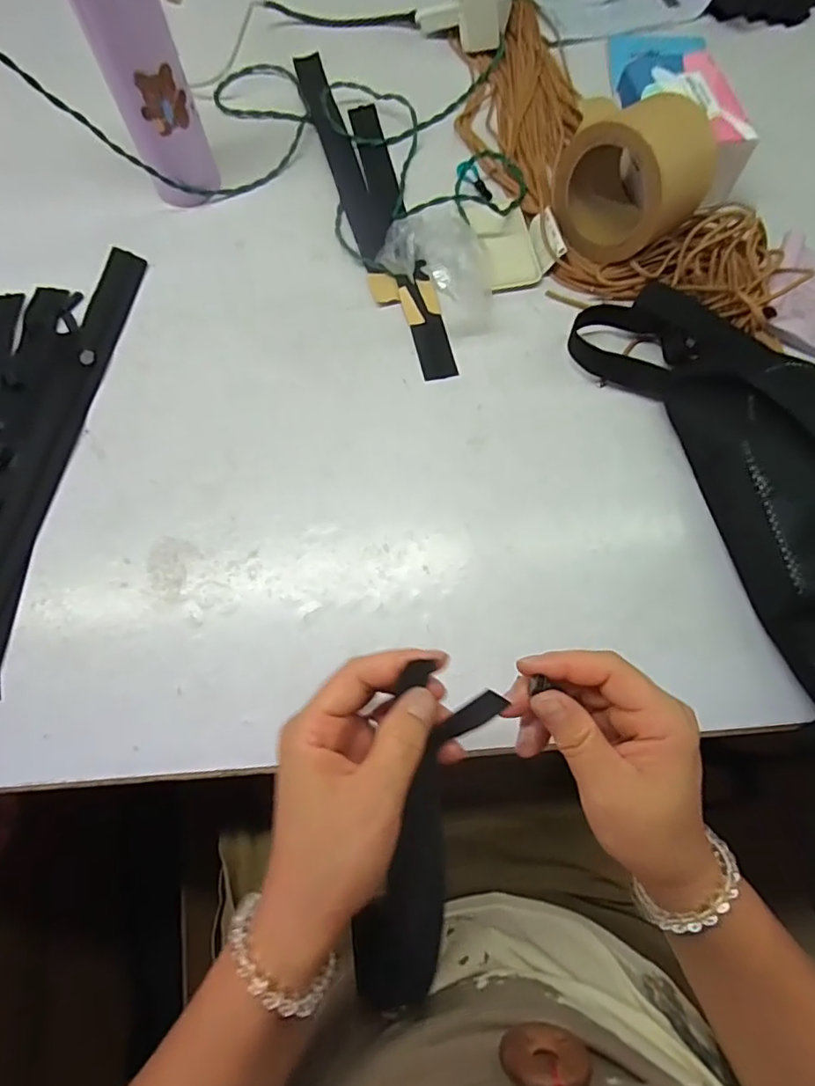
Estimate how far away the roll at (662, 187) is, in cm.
46.0
